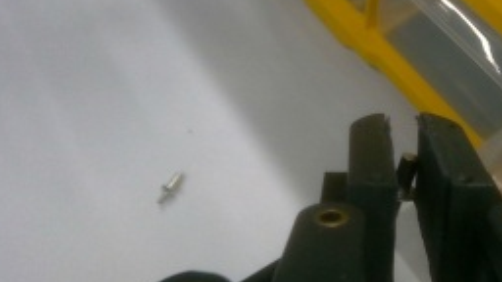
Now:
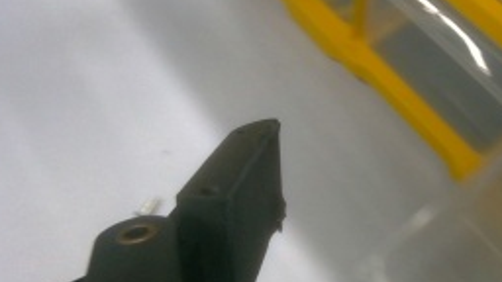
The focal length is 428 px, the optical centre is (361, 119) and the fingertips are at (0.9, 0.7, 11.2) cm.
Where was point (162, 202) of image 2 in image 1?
[185, 176]
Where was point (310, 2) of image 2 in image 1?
out of view
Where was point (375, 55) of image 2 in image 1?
[387, 44]
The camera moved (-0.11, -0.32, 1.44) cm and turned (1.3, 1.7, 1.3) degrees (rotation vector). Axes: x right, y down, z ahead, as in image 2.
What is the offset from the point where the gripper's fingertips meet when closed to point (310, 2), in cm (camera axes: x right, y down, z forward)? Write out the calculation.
Match in image 1: out of view, so can't triangulate
Depth ≈ 29.1 cm
Right of the camera = (x - centre x) · depth / focal length = (310 - 361) · 29.1 / 428 = -3.5 cm
Down from the camera = (y - centre y) · depth / focal length = (2 - 119) · 29.1 / 428 = -8.0 cm
Offset = (right, down, depth) - fingertips = (-3.5, -8.0, 29.1) - (0.9, 0.7, 11.2) = (-4.4, -8.7, 17.9) cm
If I closed now, would that point be between the fingertips? no
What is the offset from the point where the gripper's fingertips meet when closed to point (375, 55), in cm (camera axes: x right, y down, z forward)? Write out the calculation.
Match in image 1: (387, 44)
Lens distortion: small
Without the rotation = (387, 44) rotated by (-1.3, -1.7, -1.3) degrees = (373, 54)
Disparity in x = 373 - 375 = -2 px, too small to triangulate
Depth ≈ 27.5 cm
Right of the camera = (x - centre x) · depth / focal length = (375 - 361) · 27.5 / 428 = 0.9 cm
Down from the camera = (y - centre y) · depth / focal length = (55 - 119) · 27.5 / 428 = -4.1 cm
Offset = (right, down, depth) - fingertips = (0.9, -4.1, 27.5) - (0.9, 0.7, 11.2) = (0.0, -4.8, 16.3) cm
If I closed now, would that point be between the fingertips? no
